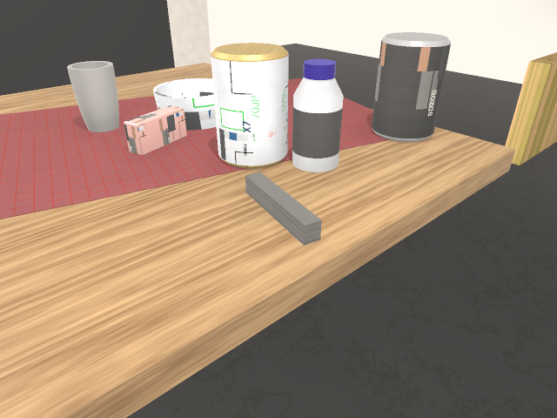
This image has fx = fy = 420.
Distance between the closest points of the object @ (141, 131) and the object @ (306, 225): 0.145 m
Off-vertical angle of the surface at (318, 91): 29°
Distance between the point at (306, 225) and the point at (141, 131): 0.238 m
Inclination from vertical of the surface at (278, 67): 0°
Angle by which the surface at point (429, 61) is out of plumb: 0°
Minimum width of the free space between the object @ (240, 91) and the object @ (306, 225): 0.040 m
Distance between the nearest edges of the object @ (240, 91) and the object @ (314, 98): 0.007 m
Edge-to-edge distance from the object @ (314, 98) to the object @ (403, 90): 0.085 m
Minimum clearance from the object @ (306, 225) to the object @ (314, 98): 0.056 m
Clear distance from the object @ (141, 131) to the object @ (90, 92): 0.068 m
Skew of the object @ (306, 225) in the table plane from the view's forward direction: 30°
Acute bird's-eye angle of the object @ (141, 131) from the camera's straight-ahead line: 32°
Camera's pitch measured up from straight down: 60°
